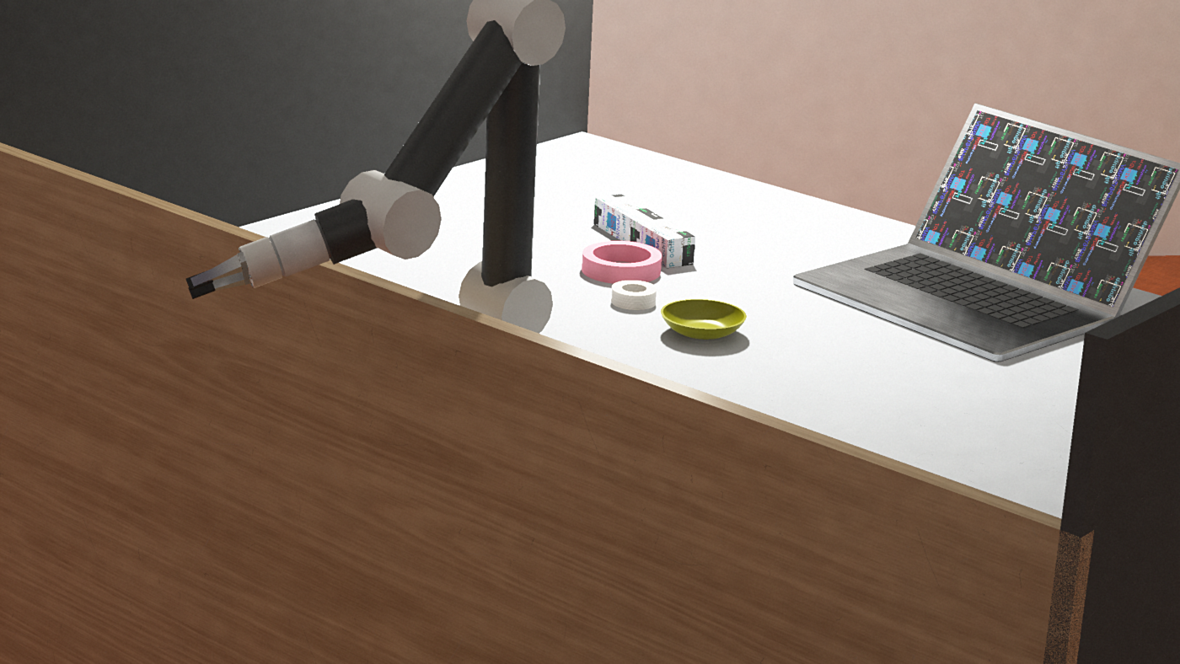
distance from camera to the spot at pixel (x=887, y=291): 3.07 m
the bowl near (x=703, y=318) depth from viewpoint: 2.97 m
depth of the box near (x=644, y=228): 3.19 m
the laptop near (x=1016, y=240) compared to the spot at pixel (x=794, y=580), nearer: The spot at pixel (x=794, y=580)
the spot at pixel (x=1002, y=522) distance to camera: 1.99 m
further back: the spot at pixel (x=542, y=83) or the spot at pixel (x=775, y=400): The spot at pixel (x=542, y=83)
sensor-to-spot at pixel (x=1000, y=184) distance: 3.20 m
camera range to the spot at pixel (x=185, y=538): 2.75 m
